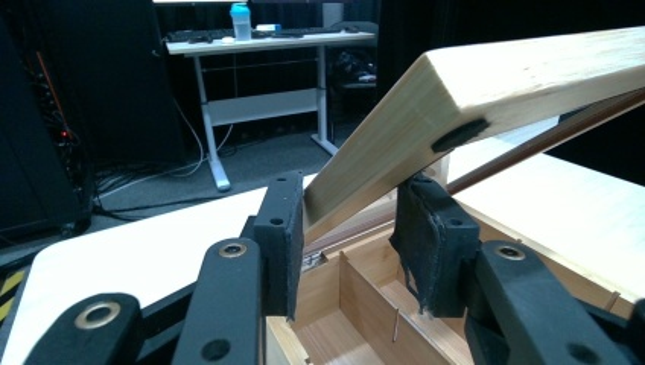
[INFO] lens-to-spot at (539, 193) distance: 0.50 metres
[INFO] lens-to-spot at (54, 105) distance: 1.53 metres
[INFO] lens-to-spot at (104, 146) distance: 1.91 metres
